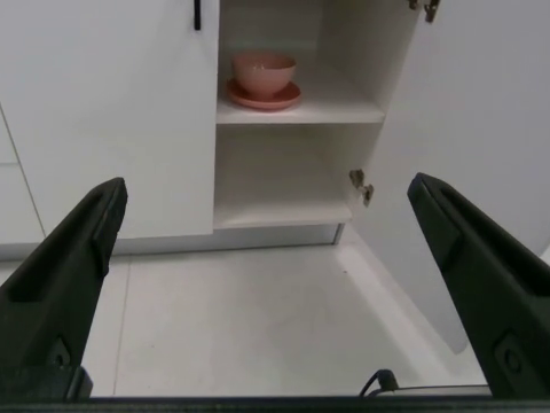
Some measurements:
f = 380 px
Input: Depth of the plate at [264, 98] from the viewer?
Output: About 83.6 cm.
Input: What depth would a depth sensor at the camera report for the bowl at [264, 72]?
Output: About 80.1 cm.
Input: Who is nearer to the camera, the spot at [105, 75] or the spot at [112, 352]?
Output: The spot at [105, 75].
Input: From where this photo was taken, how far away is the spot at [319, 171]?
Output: About 114.6 cm.
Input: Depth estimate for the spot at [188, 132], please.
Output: About 76.3 cm.
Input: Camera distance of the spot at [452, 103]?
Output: About 69.7 cm.
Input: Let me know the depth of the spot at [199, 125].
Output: About 75.9 cm.
